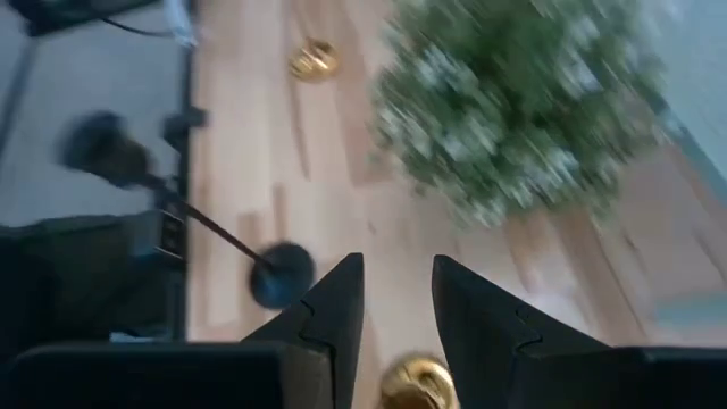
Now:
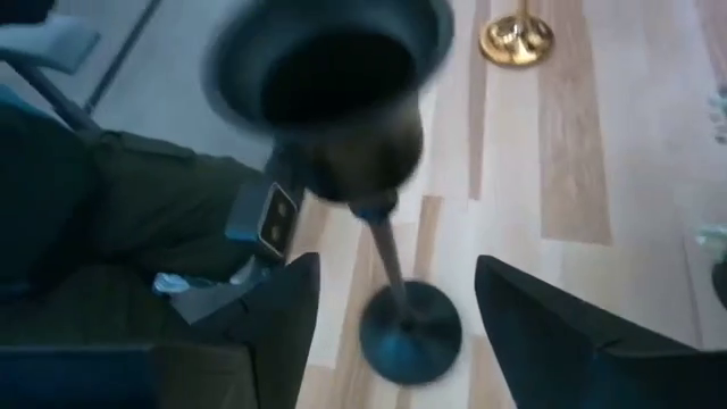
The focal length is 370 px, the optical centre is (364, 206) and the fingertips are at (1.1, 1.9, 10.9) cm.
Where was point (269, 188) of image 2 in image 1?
[158, 215]
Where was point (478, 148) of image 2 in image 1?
[303, 142]
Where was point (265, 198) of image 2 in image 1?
[156, 221]
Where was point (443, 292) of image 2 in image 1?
[297, 245]
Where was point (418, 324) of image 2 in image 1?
[284, 269]
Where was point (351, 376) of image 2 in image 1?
[252, 318]
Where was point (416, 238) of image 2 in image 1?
[273, 217]
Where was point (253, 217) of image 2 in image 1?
[150, 236]
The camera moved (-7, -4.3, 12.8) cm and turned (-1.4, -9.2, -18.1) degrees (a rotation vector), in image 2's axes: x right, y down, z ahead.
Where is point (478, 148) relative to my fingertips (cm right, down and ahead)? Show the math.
In image 1: (303, 142)
Lens distortion: small
Without the rotation = (303, 142) rotated by (1.4, 9.2, 18.1) degrees = (386, 127)
Parallax in x = 386 - 478 = -92 px
Pixels from centre = 386 - 364 = 22 px
Depth = (focal length * move right - pixels from centre * move ahead) / parallax = (370 * (-7) - 22 * 12.8) / (-92) = (-2590 - 281.6) / (-92) = -2871.6 / (-92) = 31.2 cm
Right of the camera = (x - centre x) * depth / focal length = (478 - 364) * 31.2 / 370 = 9.6 cm
Down from the camera = (y - centre y) * depth / focal length = (148 - 206) * 31.2 / 370 = -4.9 cm
Offset = (right, down, depth) - fingertips = (9.6, -4.9, 31.2) - (1.1, 1.9, 10.9) = (8.5, -6.8, 20.3) cm
Between the fingers? no
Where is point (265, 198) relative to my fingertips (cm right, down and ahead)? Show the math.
In image 1: (156, 221)
Lens distortion: small
Without the rotation = (156, 221) rotated by (1.4, 9.2, 18.1) degrees = (234, 159)
Parallax in y = 159 - 198 = -39 px
Pixels from centre = 159 - 206 = -47 px
Depth = (focal length * move down - pixels from centre * move ahead) / parallax = (370 * (-4.3) - (-47) * 12.8) / (-39) = (-1591 - (-601.6)) / (-39) = -989.4 / (-39) = 25.4 cm
Right of the camera = (x - centre x) * depth / focal length = (265 - 364) * 25.4 / 370 = -6.8 cm
Down from the camera = (y - centre y) * depth / focal length = (198 - 206) * 25.4 / 370 = -0.5 cm
Offset = (right, down, depth) - fingertips = (-6.8, -0.5, 25.4) - (1.1, 1.9, 10.9) = (-7.9, -2.4, 14.5) cm
Between the fingers? no
